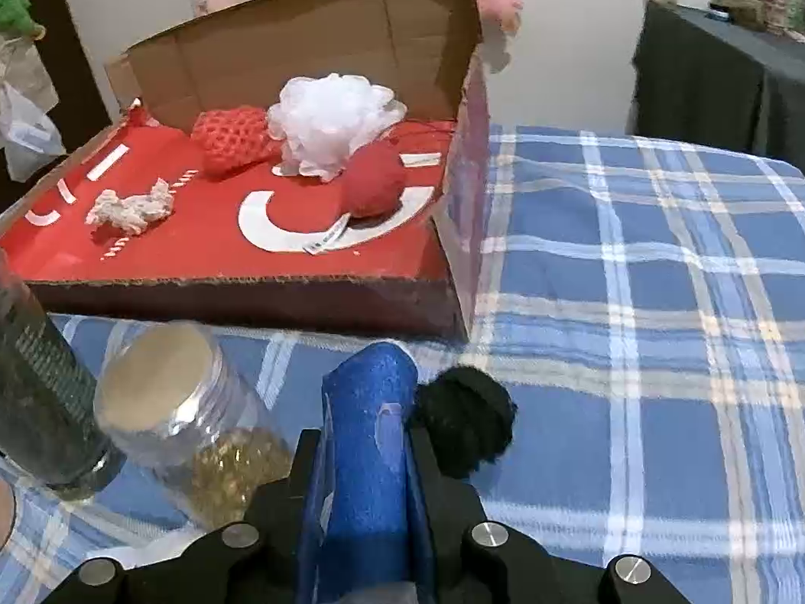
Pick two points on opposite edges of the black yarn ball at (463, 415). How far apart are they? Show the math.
Physical span ≈ 3.5 cm
Opposite edges: (438, 374), (493, 462)
Span in the image = √((493 - 438)² + (462 - 374)²) = 104 px
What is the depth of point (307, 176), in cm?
34.9
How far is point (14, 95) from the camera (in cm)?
103.3
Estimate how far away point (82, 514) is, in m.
0.169
